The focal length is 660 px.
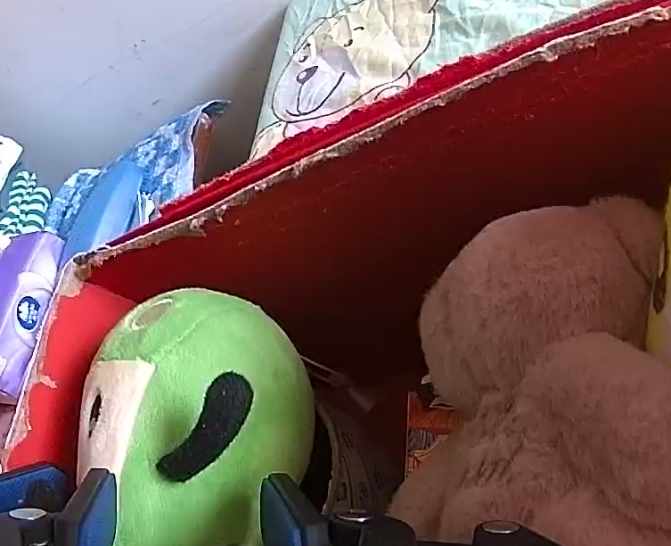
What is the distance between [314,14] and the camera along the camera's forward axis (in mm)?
532

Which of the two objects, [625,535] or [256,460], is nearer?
[625,535]

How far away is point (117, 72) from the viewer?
0.680 meters

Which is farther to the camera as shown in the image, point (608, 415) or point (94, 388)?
point (94, 388)

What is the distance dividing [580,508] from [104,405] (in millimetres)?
132

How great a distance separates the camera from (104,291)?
25.1 centimetres

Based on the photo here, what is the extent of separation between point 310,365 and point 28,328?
35.3cm

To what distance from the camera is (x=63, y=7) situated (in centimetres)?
60.7

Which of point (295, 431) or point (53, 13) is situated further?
point (53, 13)

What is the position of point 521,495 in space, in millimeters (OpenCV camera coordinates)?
(38, 42, 124)

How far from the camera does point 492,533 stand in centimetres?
9.0

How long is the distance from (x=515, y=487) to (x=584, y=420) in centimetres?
2.0

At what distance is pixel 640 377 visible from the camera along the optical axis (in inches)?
4.45

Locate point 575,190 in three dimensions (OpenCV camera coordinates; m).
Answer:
(0.066, -0.023, 0.172)

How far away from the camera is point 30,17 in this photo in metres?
0.615

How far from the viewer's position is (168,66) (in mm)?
670

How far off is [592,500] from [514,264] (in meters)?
0.058

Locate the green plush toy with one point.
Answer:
(197, 403)
